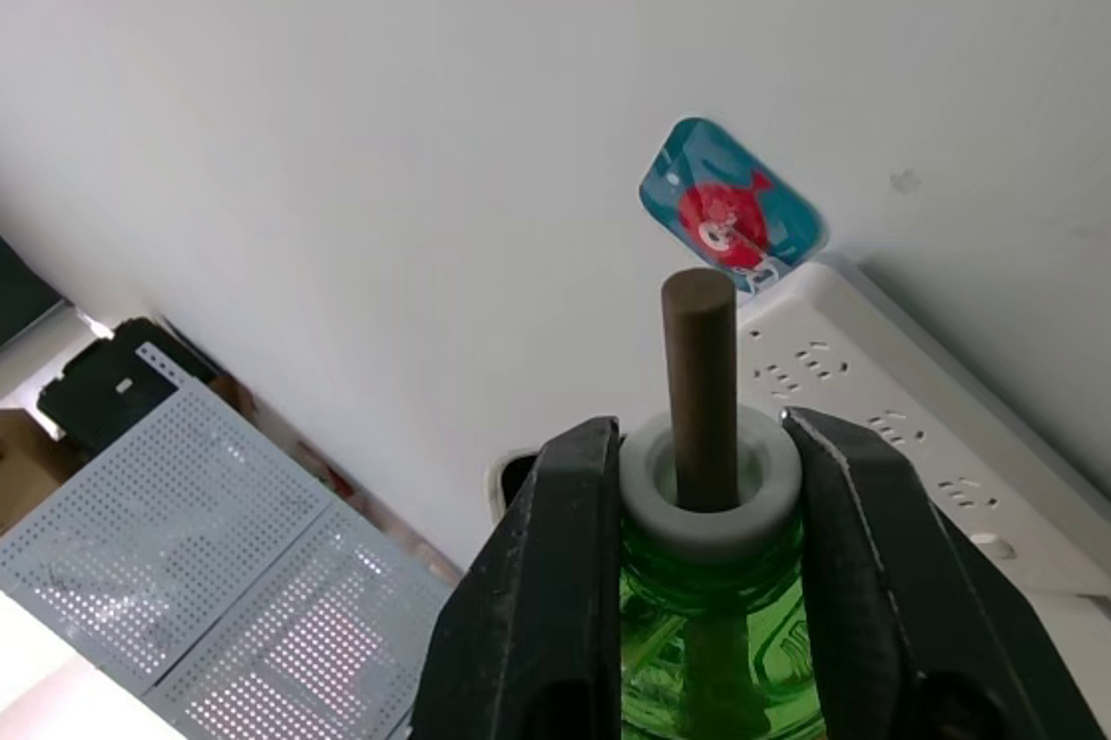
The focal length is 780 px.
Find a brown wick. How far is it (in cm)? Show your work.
Location: (695, 382)
Edges: (698, 269), (698, 510)
Apparent span = 510 − 269 = 241 px
Physical span ≈ 2.6 cm
Distance = focal length × physical span / apparent span = 780 × 2.6 / 241 = 8.4 cm
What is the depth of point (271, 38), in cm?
46.4
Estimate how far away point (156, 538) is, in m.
0.978
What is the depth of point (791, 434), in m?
0.093
